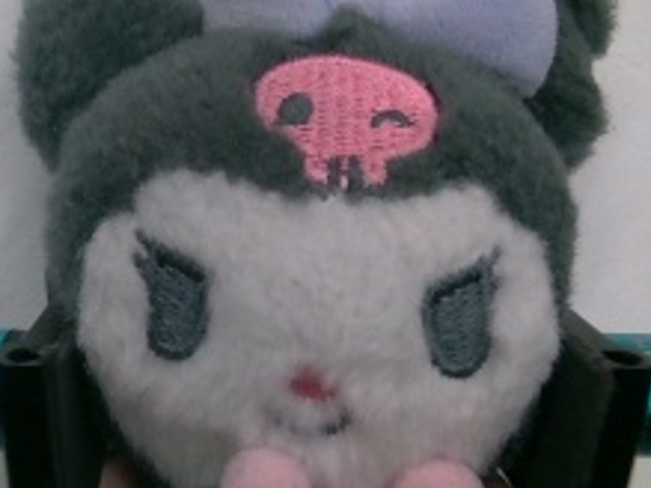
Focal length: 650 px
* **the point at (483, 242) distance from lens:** 6.8cm.
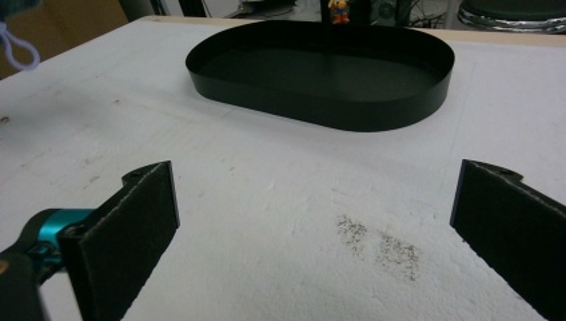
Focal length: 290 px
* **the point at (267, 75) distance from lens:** 34.4cm.
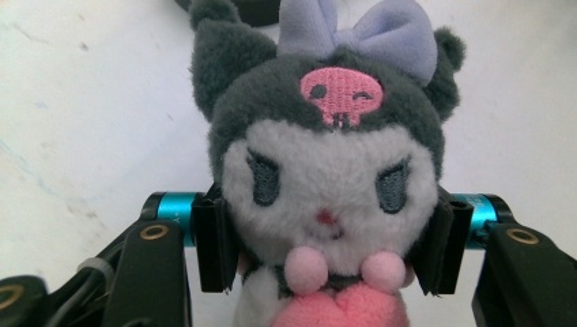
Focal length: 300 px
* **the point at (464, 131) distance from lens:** 23.3cm.
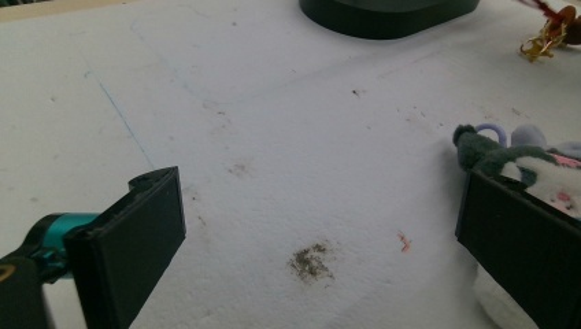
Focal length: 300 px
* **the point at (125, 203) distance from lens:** 6.9cm.
